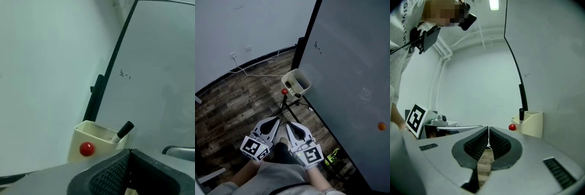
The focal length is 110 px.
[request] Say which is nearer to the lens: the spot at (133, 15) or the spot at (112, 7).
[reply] the spot at (133, 15)
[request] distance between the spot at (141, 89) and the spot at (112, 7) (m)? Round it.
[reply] 3.0 m
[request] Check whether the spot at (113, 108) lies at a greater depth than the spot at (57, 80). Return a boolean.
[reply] false
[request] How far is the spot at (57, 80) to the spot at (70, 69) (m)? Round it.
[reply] 0.3 m
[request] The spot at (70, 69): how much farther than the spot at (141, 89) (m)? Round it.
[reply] 1.4 m
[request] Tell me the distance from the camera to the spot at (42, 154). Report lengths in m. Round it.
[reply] 1.5 m
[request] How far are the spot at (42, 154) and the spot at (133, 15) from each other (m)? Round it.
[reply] 1.9 m
